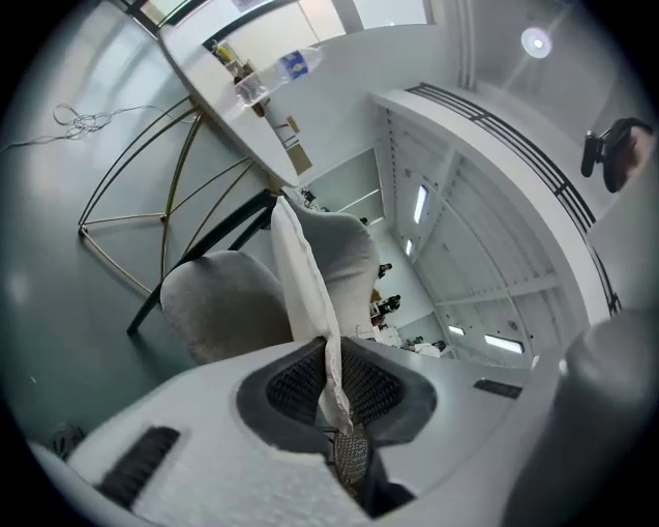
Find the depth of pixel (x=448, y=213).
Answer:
2.52 meters
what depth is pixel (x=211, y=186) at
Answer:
1.01 meters
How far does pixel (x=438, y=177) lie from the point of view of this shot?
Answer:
2.25 meters
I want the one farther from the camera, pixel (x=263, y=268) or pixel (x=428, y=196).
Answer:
Pixel (x=428, y=196)
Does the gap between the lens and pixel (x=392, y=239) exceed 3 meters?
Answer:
Yes
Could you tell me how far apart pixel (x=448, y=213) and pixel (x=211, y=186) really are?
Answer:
3.60 meters
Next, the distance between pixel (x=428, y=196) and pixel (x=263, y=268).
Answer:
3.43 meters
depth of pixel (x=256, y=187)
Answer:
1.91 meters
